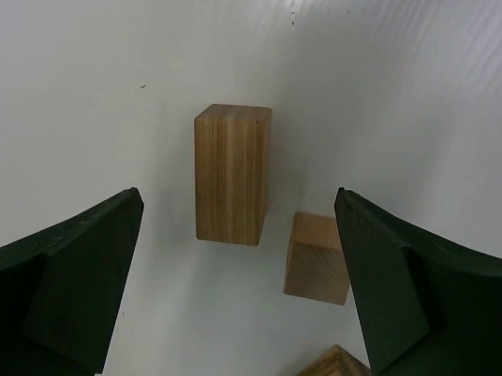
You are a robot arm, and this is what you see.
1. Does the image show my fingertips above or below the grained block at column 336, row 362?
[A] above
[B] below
[A]
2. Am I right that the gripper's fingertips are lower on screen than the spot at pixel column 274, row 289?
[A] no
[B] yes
[A]
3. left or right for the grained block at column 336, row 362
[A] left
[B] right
[B]
